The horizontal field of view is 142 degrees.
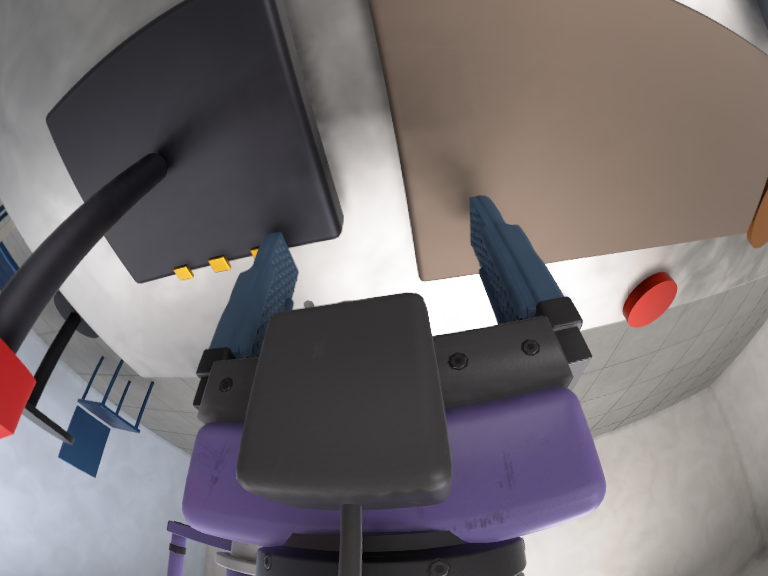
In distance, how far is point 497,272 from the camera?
0.349 ft

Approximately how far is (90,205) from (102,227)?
0.010m

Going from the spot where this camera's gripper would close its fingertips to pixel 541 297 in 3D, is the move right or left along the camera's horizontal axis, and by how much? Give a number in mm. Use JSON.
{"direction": "right", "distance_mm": 52}

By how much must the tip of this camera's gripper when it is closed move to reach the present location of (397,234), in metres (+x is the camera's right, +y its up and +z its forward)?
(0.011, 0.005, 0.025)

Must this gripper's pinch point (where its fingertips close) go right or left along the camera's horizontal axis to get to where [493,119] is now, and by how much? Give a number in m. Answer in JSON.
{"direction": "right", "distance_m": 0.055}

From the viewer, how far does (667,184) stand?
0.138m

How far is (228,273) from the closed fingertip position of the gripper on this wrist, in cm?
11.4

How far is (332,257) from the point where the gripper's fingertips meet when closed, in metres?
0.046

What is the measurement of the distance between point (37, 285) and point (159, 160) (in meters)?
0.084

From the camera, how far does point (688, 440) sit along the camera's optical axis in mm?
2580

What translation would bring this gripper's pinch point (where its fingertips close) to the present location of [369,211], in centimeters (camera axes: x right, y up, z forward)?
(-0.5, 1.6, 1.4)

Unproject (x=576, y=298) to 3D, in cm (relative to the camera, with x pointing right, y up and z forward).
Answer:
(15.9, -0.9, 22.3)

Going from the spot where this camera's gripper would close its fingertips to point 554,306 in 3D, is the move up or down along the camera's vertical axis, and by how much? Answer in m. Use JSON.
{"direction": "down", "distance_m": 0.032}

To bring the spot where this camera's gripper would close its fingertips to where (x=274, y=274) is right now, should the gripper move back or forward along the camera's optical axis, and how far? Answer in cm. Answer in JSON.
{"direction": "back", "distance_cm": 2.5}

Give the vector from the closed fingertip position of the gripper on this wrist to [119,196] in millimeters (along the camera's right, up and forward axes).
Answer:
(-100, 9, -69)

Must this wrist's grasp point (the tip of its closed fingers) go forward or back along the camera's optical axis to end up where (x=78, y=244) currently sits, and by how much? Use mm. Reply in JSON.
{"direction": "back", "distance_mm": 88}

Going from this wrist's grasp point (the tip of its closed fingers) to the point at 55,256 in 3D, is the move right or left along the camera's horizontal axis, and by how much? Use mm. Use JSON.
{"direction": "left", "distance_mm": 100}

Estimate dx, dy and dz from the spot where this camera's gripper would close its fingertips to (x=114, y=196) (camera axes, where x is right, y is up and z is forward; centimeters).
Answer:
(-10.1, 0.9, -7.1)

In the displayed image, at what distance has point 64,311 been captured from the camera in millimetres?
1304
